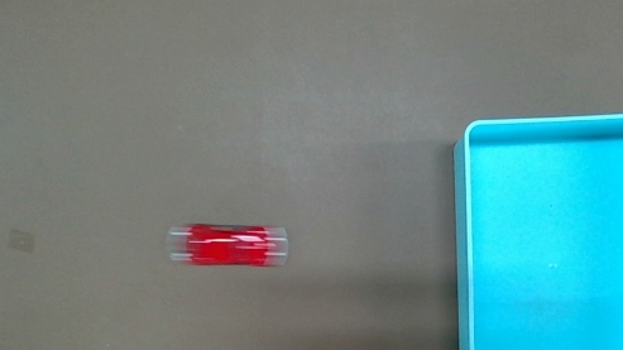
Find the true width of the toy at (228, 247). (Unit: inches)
approximately 1.7 inches
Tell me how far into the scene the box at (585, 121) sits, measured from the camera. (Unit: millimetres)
approximately 467 millimetres
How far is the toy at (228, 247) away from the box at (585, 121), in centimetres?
approximately 40.1 centimetres
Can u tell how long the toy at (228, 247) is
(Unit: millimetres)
approximately 136 millimetres
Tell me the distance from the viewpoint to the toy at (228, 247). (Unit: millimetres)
approximately 565 millimetres
